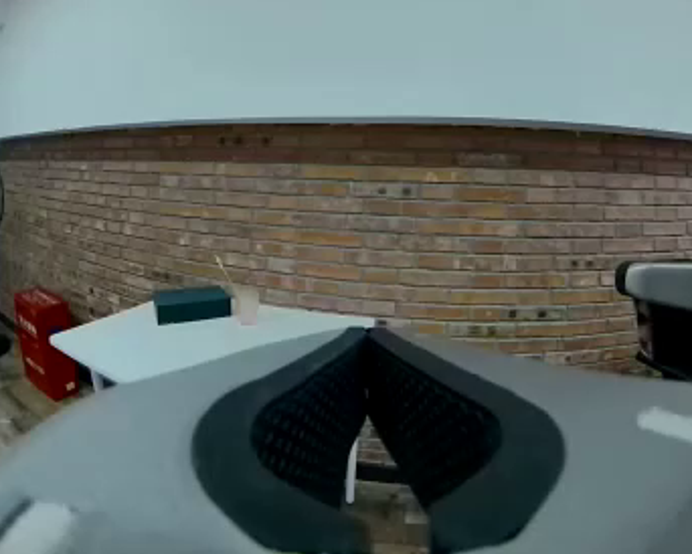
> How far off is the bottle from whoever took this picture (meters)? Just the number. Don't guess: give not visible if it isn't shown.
not visible
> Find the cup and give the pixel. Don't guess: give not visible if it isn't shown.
(243, 302)
